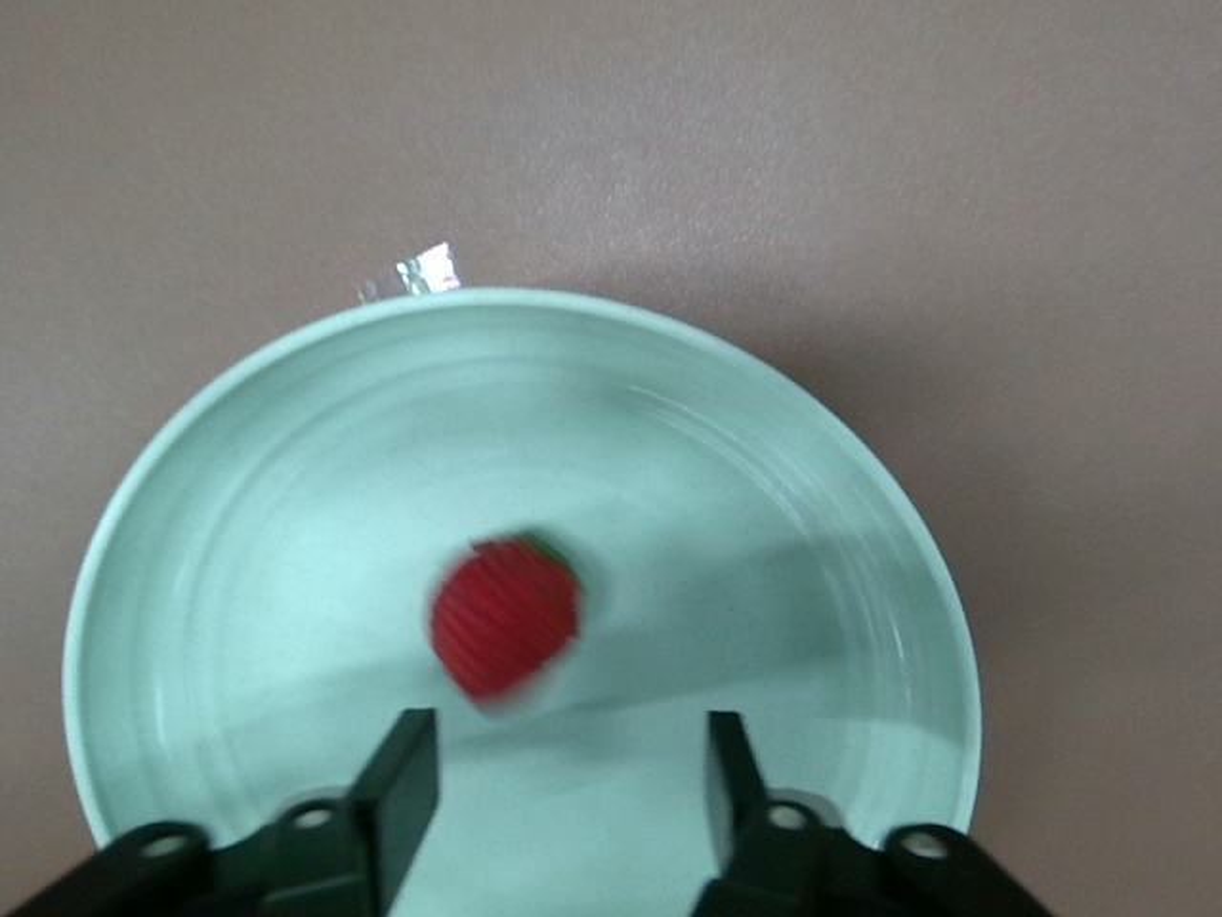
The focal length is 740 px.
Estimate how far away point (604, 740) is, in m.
0.18
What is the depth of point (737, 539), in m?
0.17
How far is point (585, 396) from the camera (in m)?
0.16
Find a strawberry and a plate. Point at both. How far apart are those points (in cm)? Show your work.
Strawberry: at (503, 619), depth ≈ 15.5 cm
Plate: at (766, 577), depth ≈ 17.0 cm
Difference in the image plane ≈ 5.9 cm
Depth difference = 17.0 - 15.5 = 1.5 cm
Total distance = sqrt(difference in the image plane^2 + depth difference^2) = sqrt(5.9^2 + 1.5^2) = 6.1 cm
